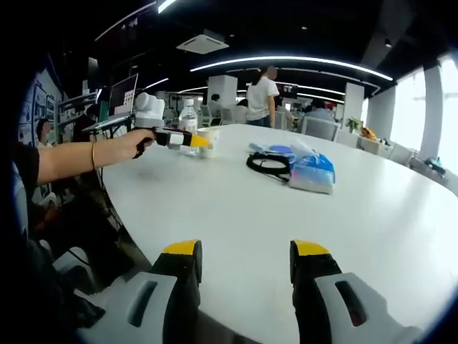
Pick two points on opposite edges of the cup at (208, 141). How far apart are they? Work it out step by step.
Real size ~ 9.2 cm
Opposite edges: (208, 127), (208, 158)
Size in pixels = 158 - 127 = 31 px
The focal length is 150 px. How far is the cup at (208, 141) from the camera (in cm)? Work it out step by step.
Depth = focal length * real size / size in pixels = 150 * 9.2 / 31 = 44.5 cm
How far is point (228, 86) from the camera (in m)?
4.732
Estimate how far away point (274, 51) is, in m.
3.272
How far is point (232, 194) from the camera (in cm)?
28.5
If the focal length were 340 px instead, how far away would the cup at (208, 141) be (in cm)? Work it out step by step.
Depth = focal length * real size / size in pixels = 340 * 9.2 / 31 = 100.9 cm
